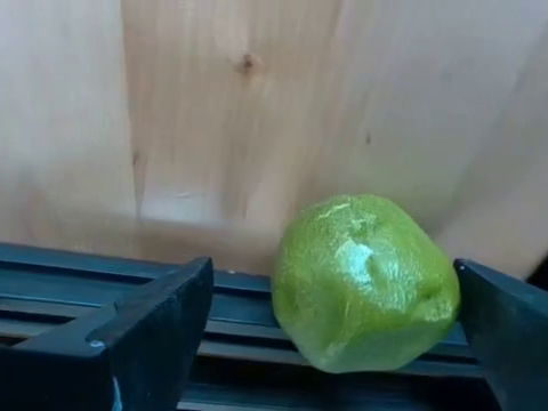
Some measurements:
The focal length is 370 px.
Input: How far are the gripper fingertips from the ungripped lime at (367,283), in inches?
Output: 0.9 inches in a straight line.
